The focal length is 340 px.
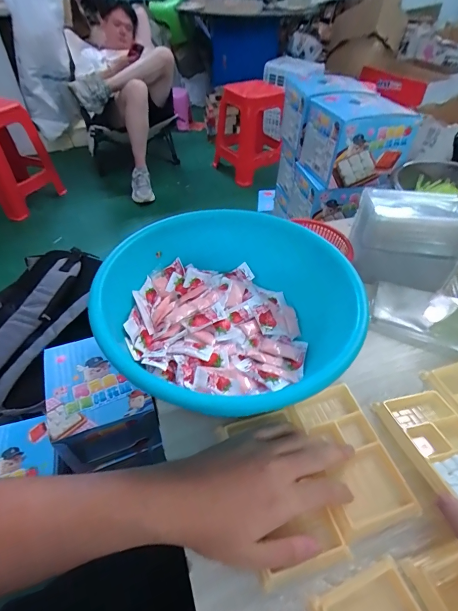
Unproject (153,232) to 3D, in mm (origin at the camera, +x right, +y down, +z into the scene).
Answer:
(-95, -92, 427)

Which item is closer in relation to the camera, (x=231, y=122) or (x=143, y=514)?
(x=143, y=514)

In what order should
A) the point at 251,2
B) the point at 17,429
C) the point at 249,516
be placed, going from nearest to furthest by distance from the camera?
1. the point at 249,516
2. the point at 17,429
3. the point at 251,2

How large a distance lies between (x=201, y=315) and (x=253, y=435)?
0.543 ft

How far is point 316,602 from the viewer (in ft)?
0.85

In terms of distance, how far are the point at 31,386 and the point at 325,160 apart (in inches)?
30.82

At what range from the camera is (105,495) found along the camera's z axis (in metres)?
0.28

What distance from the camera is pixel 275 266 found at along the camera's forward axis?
0.48 meters

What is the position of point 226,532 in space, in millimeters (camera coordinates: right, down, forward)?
(-2, 173, 258)

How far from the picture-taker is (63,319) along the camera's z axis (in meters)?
0.83

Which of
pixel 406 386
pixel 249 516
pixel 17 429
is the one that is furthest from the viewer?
pixel 17 429

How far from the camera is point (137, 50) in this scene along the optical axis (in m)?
1.42

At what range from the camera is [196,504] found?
0.26m

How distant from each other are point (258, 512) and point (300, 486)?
0.04 meters

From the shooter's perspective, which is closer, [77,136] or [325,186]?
[325,186]

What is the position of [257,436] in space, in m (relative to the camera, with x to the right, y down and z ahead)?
(0.027, 0.122, 0.314)

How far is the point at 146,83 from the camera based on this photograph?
144.5 centimetres

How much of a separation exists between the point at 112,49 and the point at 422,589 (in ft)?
6.62

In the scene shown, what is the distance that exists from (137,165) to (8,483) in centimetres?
151.6

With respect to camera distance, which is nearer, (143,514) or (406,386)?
(143,514)

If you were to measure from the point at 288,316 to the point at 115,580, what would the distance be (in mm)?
460

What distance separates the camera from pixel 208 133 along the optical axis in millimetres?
2040

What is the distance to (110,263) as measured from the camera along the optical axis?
1.256ft
